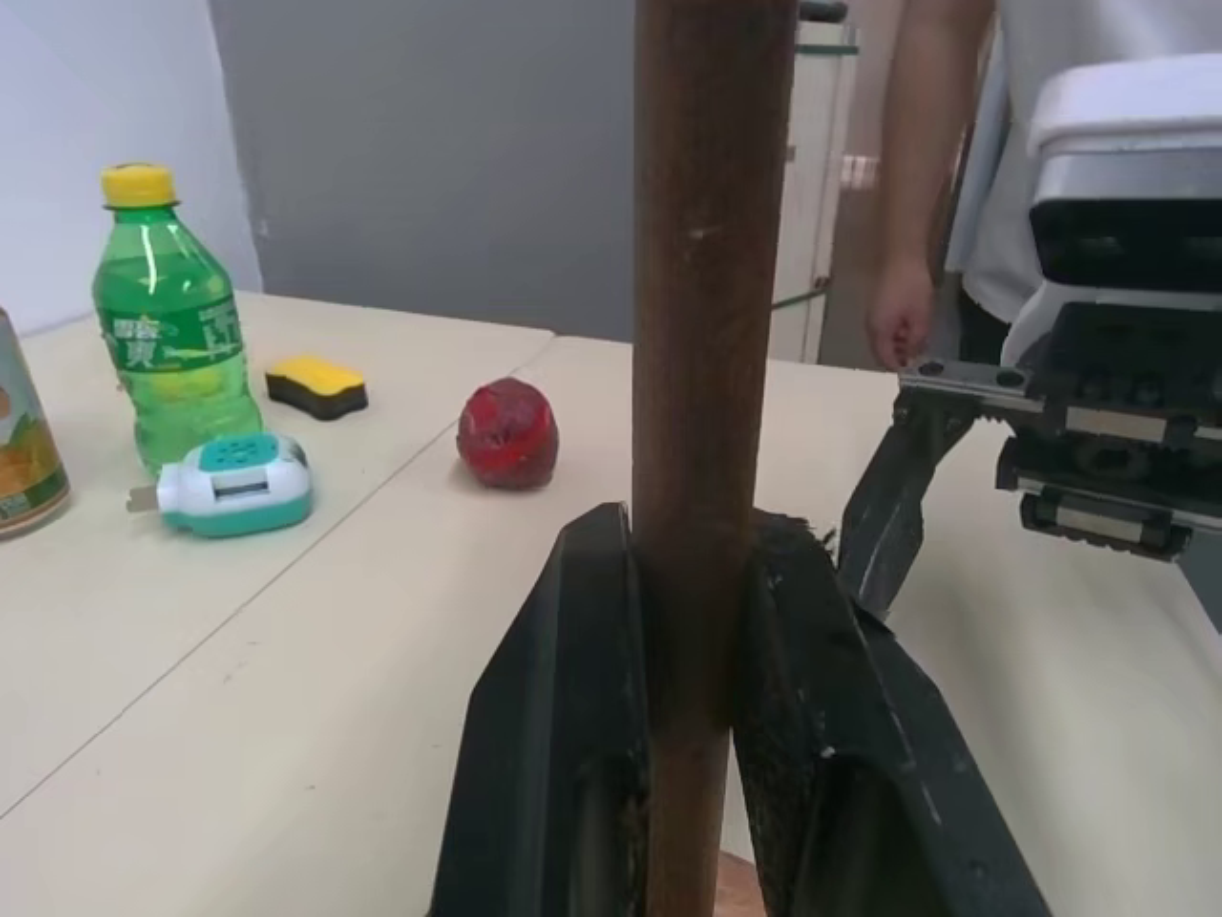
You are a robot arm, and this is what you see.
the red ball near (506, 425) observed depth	39.2 cm
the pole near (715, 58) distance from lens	6.2 cm
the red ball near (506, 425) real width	5.1 cm
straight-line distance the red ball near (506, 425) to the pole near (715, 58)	33.6 cm
